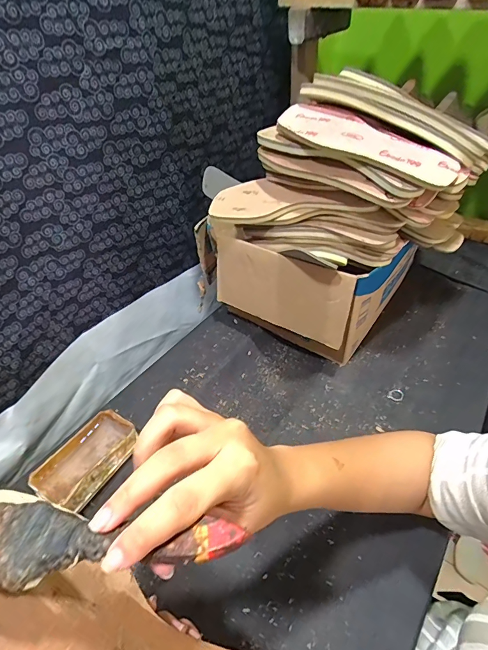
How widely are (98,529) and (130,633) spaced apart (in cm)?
10.2

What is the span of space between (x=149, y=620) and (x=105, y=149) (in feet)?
2.077

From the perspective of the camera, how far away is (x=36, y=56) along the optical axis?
1.634 feet

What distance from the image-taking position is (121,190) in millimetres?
675

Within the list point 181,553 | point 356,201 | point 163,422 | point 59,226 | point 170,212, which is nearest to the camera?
point 181,553

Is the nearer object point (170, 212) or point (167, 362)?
point (167, 362)

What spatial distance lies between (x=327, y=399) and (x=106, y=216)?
0.490m

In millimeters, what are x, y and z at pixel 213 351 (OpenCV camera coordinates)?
(-52, 45, 642)

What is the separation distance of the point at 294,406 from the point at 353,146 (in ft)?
1.176

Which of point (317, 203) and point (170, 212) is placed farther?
point (170, 212)

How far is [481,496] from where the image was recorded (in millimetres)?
303

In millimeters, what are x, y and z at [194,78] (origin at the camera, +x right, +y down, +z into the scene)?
(-92, -455, 701)

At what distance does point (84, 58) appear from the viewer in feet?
1.776

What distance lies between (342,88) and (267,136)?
11.1 cm

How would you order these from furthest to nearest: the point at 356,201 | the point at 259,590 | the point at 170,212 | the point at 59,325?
the point at 170,212 → the point at 59,325 → the point at 356,201 → the point at 259,590

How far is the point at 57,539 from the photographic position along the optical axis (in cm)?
18.7

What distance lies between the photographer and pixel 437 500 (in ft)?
1.106

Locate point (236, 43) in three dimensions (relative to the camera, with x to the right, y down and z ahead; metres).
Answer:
(-0.015, -0.560, 0.754)

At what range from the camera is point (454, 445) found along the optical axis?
352 mm

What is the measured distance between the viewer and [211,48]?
28.22 inches

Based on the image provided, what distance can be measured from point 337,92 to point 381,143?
9.6 centimetres

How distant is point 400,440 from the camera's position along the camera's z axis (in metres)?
0.363

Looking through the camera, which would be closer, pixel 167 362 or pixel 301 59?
pixel 167 362
